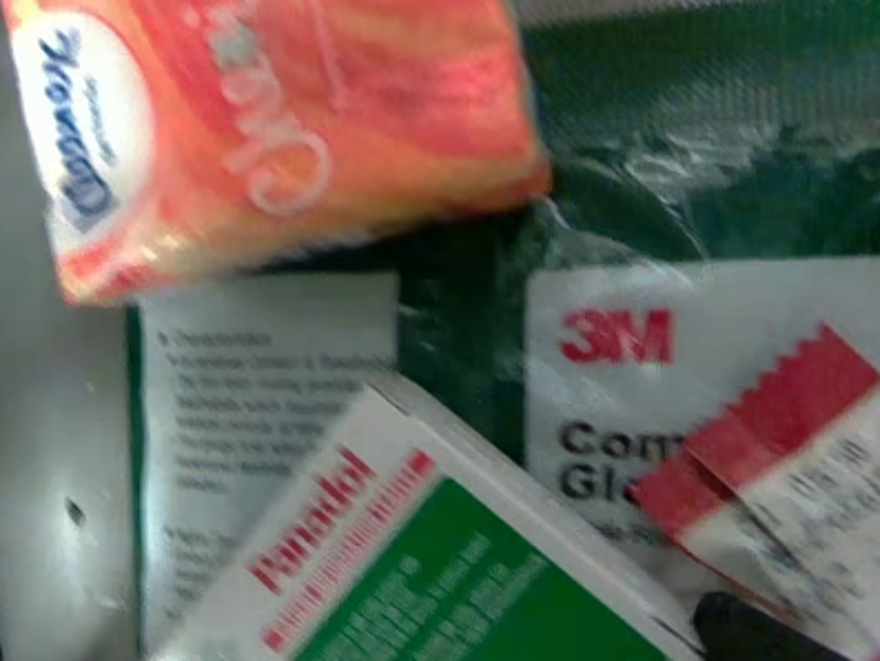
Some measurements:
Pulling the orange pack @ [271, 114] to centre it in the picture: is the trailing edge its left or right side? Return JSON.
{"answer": "left"}

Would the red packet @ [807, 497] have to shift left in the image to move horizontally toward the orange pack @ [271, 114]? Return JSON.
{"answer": "yes"}

